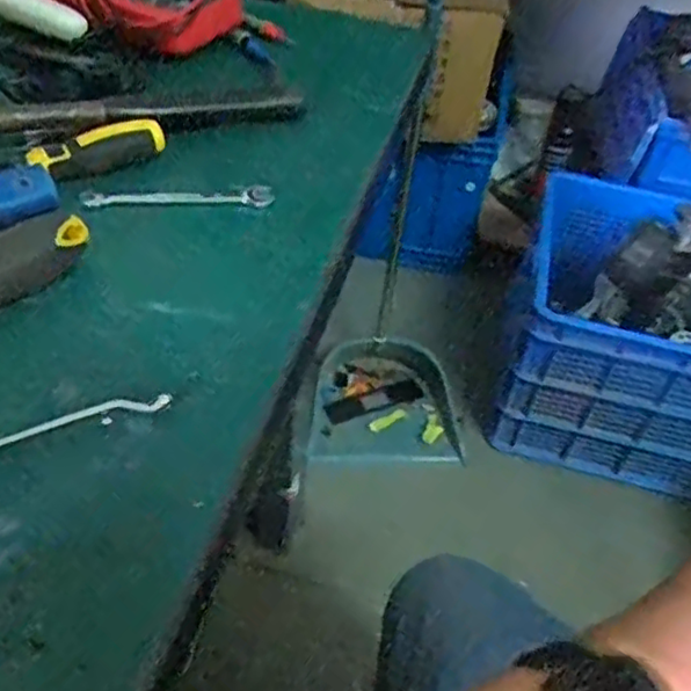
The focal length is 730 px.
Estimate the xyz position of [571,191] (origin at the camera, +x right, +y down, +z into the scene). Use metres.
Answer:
(0.415, -0.283, 1.360)

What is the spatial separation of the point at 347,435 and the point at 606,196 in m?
0.651

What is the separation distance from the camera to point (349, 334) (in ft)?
4.692

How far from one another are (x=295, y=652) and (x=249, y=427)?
31.93 inches

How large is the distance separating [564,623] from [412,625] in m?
0.124

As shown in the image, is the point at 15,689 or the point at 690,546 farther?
the point at 690,546

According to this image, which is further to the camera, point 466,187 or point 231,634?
point 466,187

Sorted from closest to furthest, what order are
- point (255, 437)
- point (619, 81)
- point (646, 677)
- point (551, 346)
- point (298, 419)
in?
point (646, 677) → point (255, 437) → point (551, 346) → point (298, 419) → point (619, 81)

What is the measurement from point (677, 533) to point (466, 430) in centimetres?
42.7

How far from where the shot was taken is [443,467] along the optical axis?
4.469 ft

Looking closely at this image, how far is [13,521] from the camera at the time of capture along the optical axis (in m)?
0.302

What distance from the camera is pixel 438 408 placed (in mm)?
1403

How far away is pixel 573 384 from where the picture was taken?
4.075 ft

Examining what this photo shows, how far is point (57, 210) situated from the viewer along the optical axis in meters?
0.439

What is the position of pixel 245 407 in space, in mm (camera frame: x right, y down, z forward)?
(-49, 30, 355)

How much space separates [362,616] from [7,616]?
2.848ft

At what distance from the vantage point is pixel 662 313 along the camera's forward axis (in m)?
1.377

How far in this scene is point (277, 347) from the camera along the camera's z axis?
1.237 ft

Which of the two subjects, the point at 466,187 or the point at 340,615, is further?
the point at 466,187

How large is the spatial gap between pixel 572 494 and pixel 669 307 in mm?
388

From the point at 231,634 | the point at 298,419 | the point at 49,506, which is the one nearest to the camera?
the point at 49,506

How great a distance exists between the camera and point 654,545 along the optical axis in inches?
53.81

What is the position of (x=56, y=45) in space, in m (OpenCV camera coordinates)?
(-0.227, -0.234, 0.568)
